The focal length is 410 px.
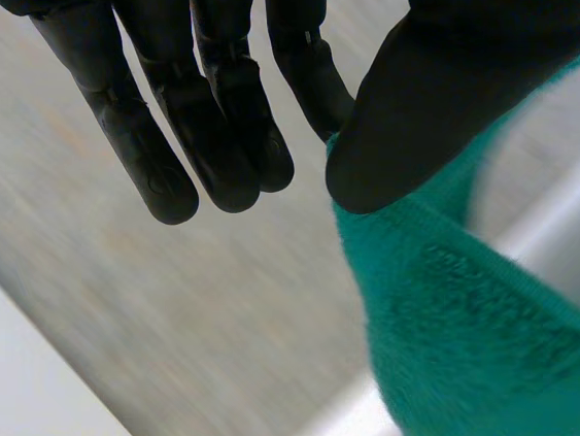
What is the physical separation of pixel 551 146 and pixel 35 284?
0.851 m

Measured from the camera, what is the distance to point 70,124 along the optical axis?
2.022ft

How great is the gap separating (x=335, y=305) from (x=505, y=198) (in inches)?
12.86

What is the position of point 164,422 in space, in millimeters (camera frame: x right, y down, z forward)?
(-189, 307, 601)

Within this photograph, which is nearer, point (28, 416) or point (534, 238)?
point (28, 416)

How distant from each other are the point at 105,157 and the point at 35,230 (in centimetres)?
15.4

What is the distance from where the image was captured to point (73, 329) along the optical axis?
0.600 meters

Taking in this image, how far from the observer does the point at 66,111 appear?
2.024 feet

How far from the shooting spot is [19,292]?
0.601m

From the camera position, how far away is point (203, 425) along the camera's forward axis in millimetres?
604

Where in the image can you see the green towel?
(464, 326)

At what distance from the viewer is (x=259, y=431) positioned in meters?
0.608

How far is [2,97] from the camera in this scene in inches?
24.12

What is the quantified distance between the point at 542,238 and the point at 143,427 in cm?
68.9

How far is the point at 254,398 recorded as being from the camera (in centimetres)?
61.0

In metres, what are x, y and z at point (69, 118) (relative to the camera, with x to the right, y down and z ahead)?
(-0.343, -0.156, 0.617)
